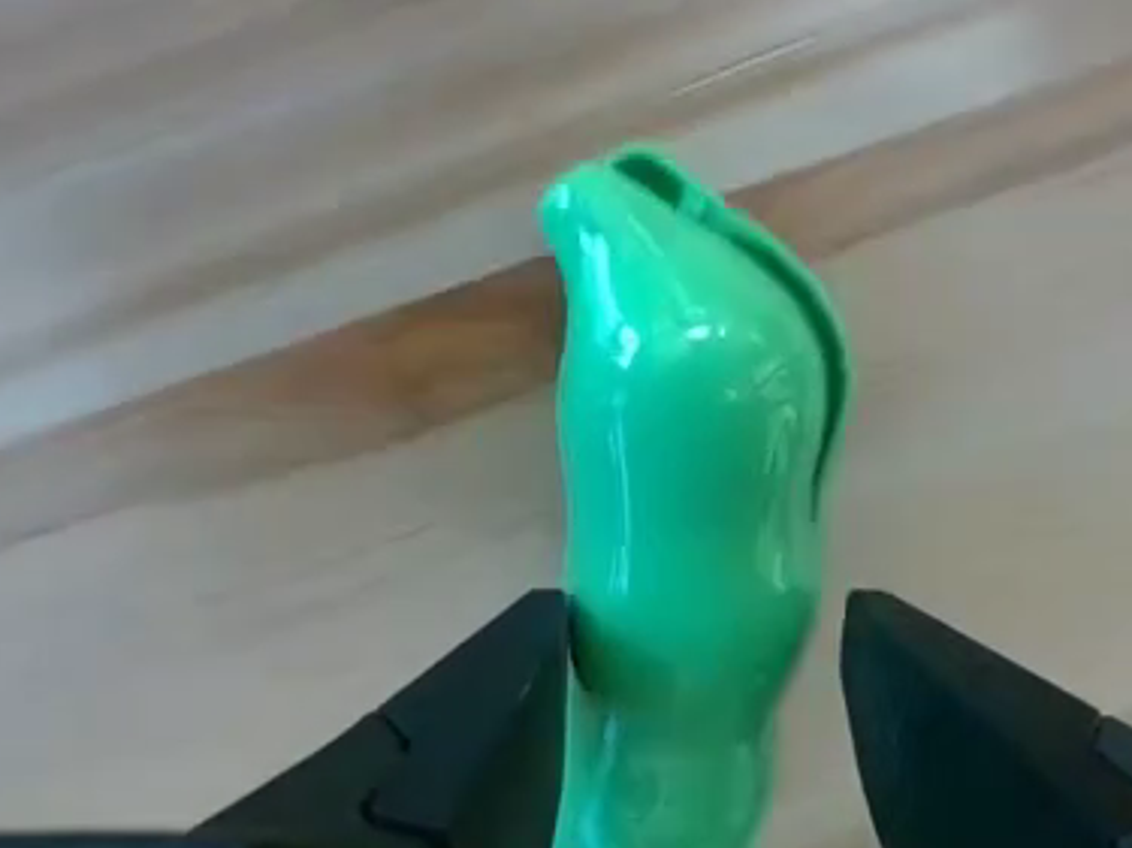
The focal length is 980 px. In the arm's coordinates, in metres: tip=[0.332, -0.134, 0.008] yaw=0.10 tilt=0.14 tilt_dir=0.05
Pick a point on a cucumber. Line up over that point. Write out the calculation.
Cucumber: at (689, 571)
Going straight down, the gripper lands at: (725, 642)
Error right in the image ≈ -0.006 m
Error up in the image ≈ 0.013 m
Image right, in the arm's axes = (cos(yaw), sin(yaw)) = (cos(0.10), sin(0.10)) = (0.995, 0.100)
Image up, in the arm's axes = (-sin(yaw), cos(yaw)) = (-0.100, 0.995)
Move = error right × image right + error up × image up = -0.006 × (0.995, 0.100) + 0.013 × (-0.100, 0.995) = (-0.007, 0.012) m
New position = tip + move = (0.332, -0.134) + (-0.007, 0.012) = (0.325, -0.122) m
Length of the move = √((-0.007)² + 0.012²) = 0.014 m
Lined up to begin with (within 0.02 m)? 0.014 < 0.02, so yes
